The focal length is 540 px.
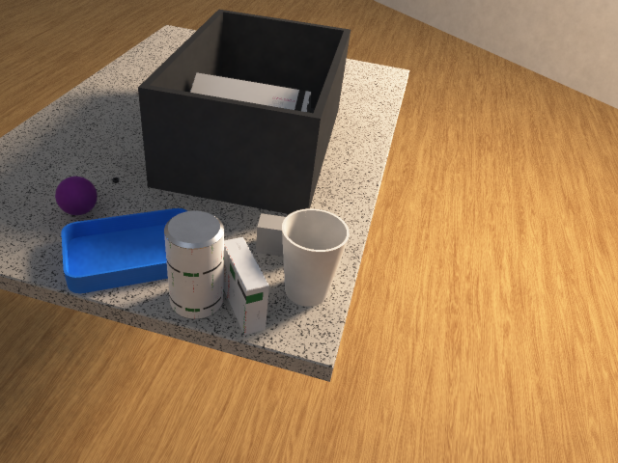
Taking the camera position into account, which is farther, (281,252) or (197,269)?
(281,252)

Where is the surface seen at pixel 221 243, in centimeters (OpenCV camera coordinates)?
(-9.8, 1.4, 60.0)

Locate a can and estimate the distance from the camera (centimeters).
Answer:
(195, 263), 58.7 centimeters

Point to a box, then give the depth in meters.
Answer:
(244, 285), 0.596 meters

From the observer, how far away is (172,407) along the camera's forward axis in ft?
4.884

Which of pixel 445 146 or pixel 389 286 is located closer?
pixel 389 286

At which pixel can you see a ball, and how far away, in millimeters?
(75, 195), 739 millimeters

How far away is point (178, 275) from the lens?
602mm

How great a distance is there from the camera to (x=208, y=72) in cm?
100.7

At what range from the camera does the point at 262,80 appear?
1.099 m

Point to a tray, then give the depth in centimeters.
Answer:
(116, 251), 72.2 centimeters

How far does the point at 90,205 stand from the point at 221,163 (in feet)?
0.650

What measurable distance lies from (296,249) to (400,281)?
1.429 metres

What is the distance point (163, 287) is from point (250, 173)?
0.723ft

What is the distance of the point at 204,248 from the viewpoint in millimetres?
577

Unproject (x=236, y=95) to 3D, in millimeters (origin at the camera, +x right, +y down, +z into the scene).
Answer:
(-121, -226, 884)

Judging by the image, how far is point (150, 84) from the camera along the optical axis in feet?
2.467

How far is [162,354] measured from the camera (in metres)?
1.622

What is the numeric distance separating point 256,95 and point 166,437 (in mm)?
988

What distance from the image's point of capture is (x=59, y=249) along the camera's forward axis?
2.351 ft

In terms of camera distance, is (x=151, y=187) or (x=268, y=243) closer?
(x=268, y=243)
